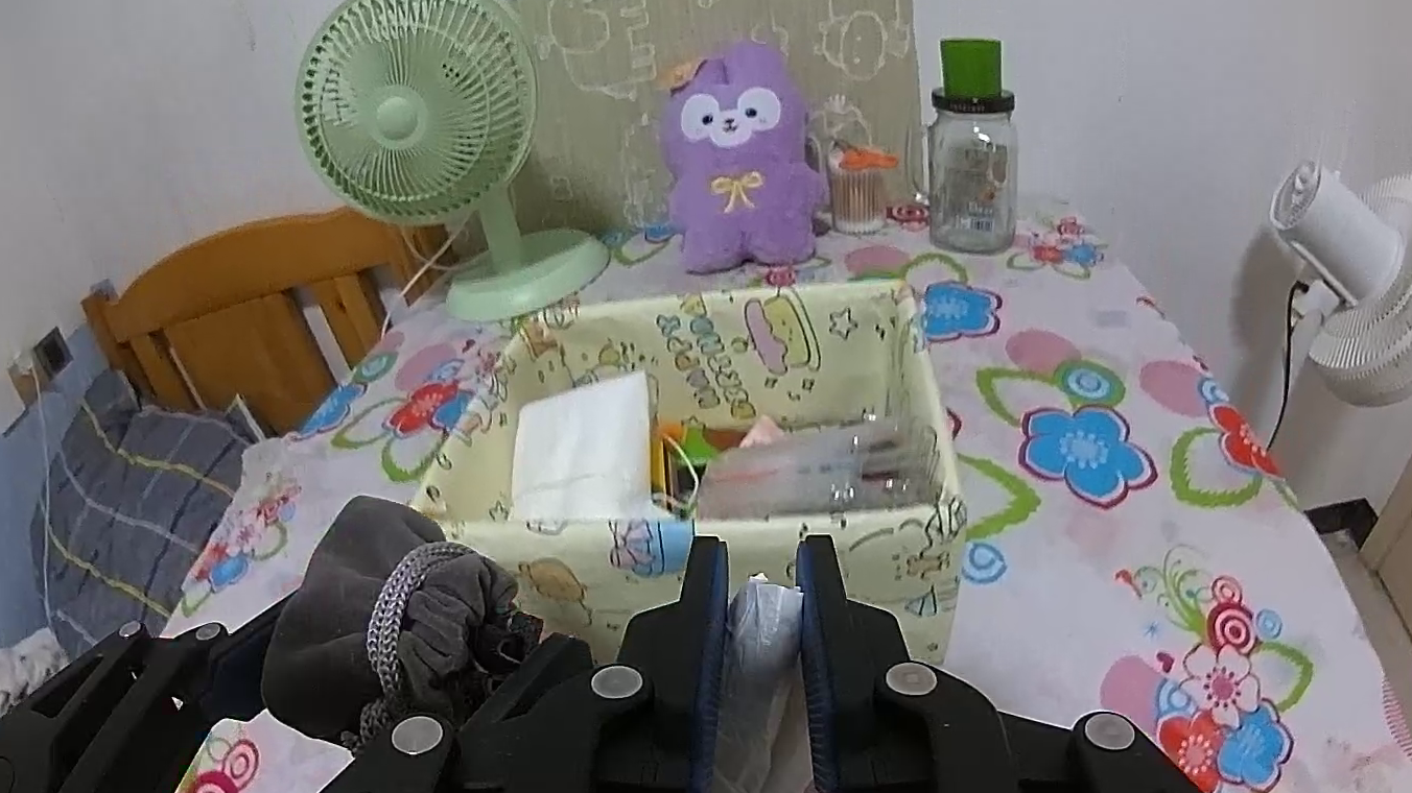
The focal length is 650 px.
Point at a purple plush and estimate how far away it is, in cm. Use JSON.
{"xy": [744, 161], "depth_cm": 52.7}
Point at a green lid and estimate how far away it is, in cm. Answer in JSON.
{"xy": [971, 68], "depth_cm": 45.1}
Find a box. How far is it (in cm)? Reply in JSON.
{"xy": [596, 556], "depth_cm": 19.4}
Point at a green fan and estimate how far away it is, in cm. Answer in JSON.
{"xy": [418, 127], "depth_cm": 40.9}
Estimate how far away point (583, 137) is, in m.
0.64
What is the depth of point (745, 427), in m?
0.34
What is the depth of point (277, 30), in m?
0.53
